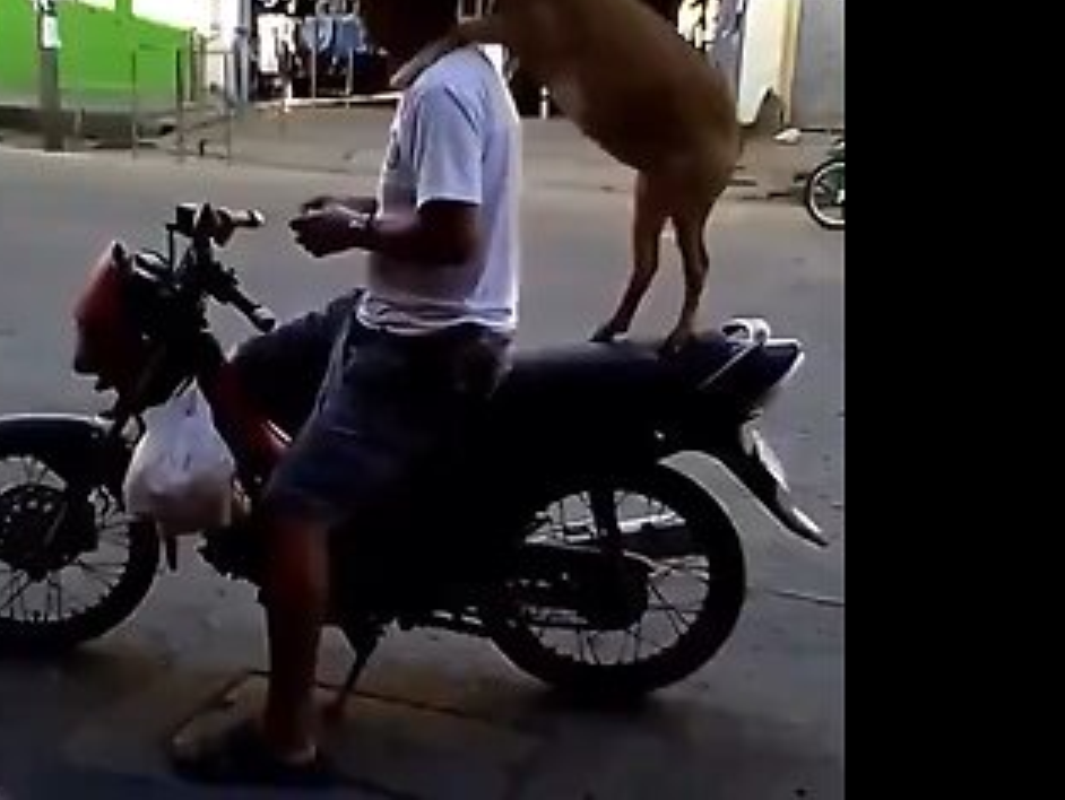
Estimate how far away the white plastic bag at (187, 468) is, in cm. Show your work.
Opposite edges: (189, 384), (189, 534)
Actual size ~ 18.4 cm
Size in pixels = 534 - 384 = 150 px
Focal length ~ 1950 px
Depth = focal length * actual size / size in pixels = 1950 * 18.4 / 150 = 239.2 cm
